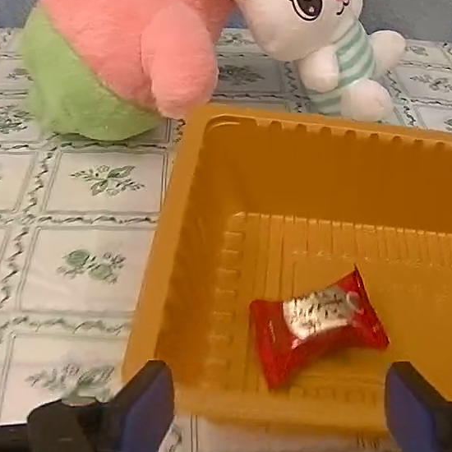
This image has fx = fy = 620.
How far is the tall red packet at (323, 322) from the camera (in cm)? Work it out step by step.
True span ≈ 6.3 cm
Edge pixels: (256, 347), (371, 305)
Span in the image = √((371 − 256)² + (347 − 305)²) = 122 px
Depth = focal length × true span ÷ span in the image = 620 × 6.3 ÷ 122 = 32.0 cm
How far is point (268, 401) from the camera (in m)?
0.228
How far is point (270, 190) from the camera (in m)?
0.392
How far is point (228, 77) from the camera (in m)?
0.553
